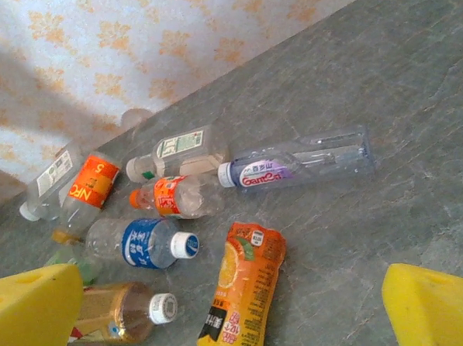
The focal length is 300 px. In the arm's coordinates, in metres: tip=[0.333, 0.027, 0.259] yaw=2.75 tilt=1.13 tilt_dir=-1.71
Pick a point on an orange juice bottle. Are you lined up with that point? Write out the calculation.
Orange juice bottle: at (254, 248)
Spot straight below the gripper: (359, 340)
Gap right in the image: about -0.071 m
Gap up in the image: about 0.078 m
Image right, in the arm's axes = (cos(yaw), sin(yaw)) = (cos(2.75), sin(2.75)) = (-0.924, 0.382)
Image up, in the arm's axes = (-sin(yaw), cos(yaw)) = (-0.382, -0.924)
Move = gap right * image right + gap up * image up = -0.071 * (-0.924, 0.382) + 0.078 * (-0.382, -0.924) = (0.036, -0.099) m
Target = tip + move = (0.333, 0.027) + (0.036, -0.099) = (0.369, -0.072) m
Length of the move = sqrt(0.036^2 + (-0.099)^2) = 0.105 m
Lined up (within 0.02 m)? 0.105 >= 0.02, so no
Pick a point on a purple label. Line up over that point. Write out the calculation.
Purple label: at (261, 172)
Spot straight below the gripper: (359, 340)
Gap right in the image: about -0.061 m
Gap up in the image: about 0.169 m
Image right, in the arm's axes = (cos(yaw), sin(yaw)) = (cos(2.75), sin(2.75)) = (-0.924, 0.382)
Image up, in the arm's axes = (-sin(yaw), cos(yaw)) = (-0.382, -0.924)
Move = gap right * image right + gap up * image up = -0.061 * (-0.924, 0.382) + 0.169 * (-0.382, -0.924) = (-0.008, -0.179) m
Target = tip + move = (0.333, 0.027) + (-0.008, -0.179) = (0.325, -0.152) m
Length of the move = sqrt((-0.008)^2 + (-0.179)^2) = 0.179 m
Lined up before the move (within 0.02 m)? 0.179 >= 0.02, so no
